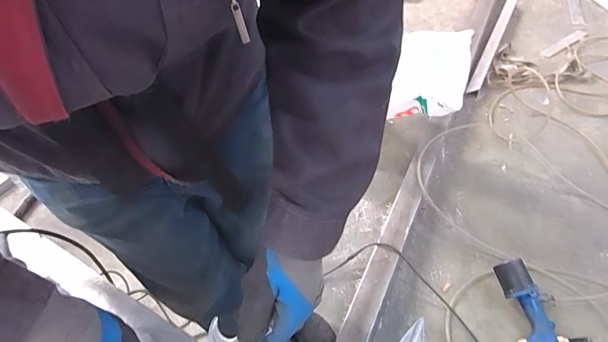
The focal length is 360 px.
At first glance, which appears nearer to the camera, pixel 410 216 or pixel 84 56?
pixel 84 56

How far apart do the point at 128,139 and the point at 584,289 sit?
3.911ft

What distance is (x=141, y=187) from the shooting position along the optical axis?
35.4 cm

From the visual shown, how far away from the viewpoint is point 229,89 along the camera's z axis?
429mm

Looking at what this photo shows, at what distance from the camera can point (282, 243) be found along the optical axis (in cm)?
34.1

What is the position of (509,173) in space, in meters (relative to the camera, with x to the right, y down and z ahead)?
(0.736, 0.008, 1.288)

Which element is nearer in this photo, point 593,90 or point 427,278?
point 427,278

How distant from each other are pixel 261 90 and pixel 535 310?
2.984 ft

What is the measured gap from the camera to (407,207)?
1.157 m

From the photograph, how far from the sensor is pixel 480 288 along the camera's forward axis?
103.1 centimetres

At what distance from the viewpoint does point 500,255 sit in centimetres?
105.7

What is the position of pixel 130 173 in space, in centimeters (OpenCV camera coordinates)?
(-16.4, 0.3, 34.6)

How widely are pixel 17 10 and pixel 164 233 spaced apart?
42.8 cm

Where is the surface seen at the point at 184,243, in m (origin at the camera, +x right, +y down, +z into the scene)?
(-0.182, 0.110, 0.553)

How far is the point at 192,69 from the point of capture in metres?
0.347

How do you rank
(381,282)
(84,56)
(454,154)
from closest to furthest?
(84,56)
(381,282)
(454,154)

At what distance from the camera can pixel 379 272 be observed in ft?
3.414

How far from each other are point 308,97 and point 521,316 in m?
0.973

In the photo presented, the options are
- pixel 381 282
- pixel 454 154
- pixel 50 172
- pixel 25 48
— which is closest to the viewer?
pixel 25 48

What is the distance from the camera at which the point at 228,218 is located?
0.594m

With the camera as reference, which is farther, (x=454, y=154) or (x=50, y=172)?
(x=454, y=154)

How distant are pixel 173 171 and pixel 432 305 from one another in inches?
35.56

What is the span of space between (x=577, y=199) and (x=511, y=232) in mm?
226
